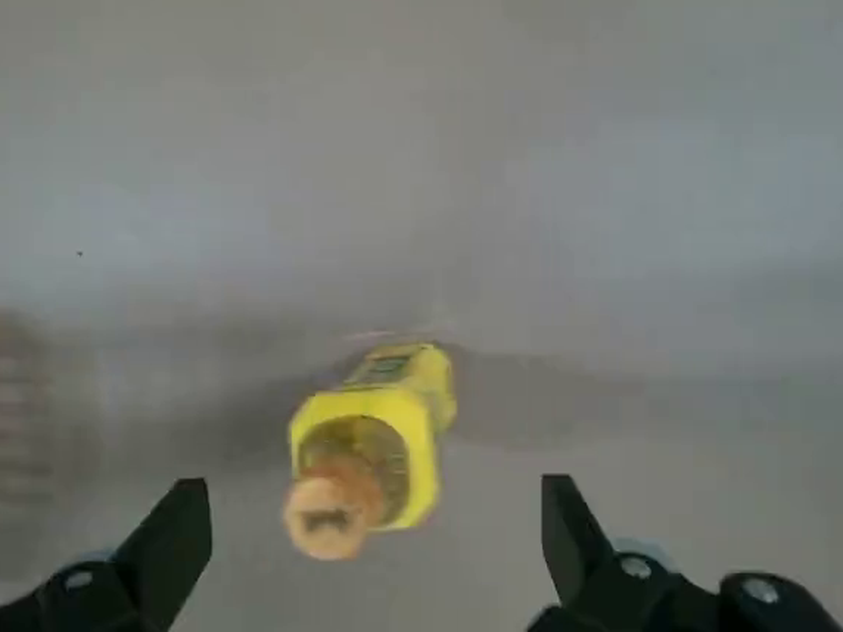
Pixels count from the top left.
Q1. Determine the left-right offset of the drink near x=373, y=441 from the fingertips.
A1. Best guess: 0.6 cm to the left.

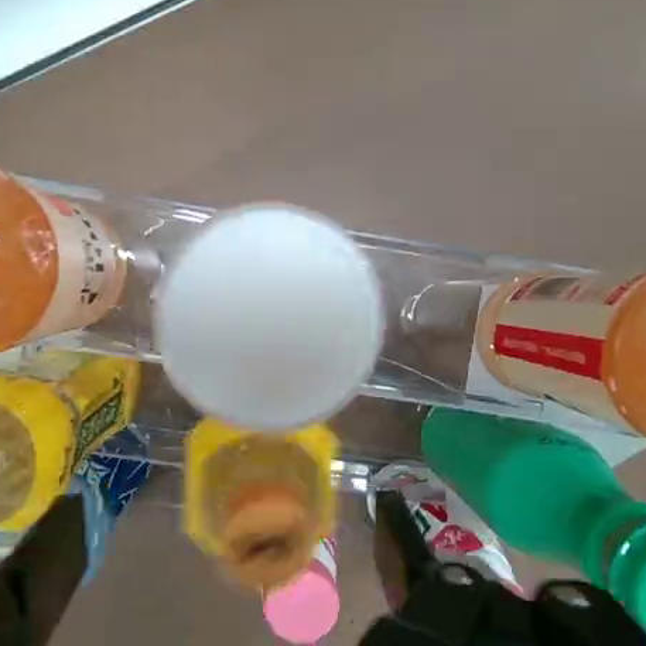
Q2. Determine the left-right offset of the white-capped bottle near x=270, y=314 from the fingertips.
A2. Best guess: 1.0 cm to the right.

